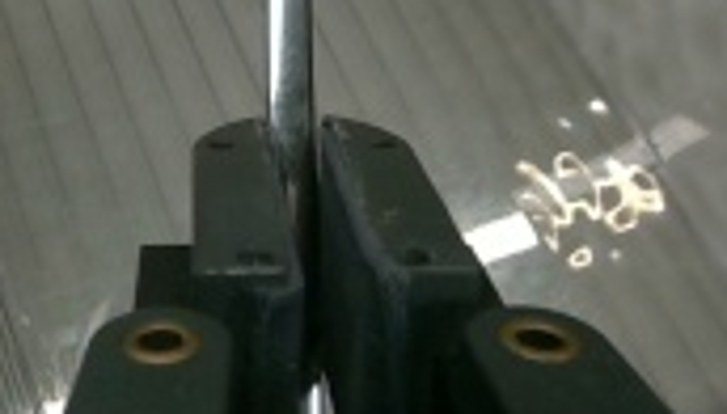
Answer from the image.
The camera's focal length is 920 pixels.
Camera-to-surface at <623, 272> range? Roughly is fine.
21 cm
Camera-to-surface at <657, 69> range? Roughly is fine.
21 cm
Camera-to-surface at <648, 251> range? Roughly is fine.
22 cm
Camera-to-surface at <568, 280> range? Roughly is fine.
21 cm
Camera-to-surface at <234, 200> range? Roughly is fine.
9 cm
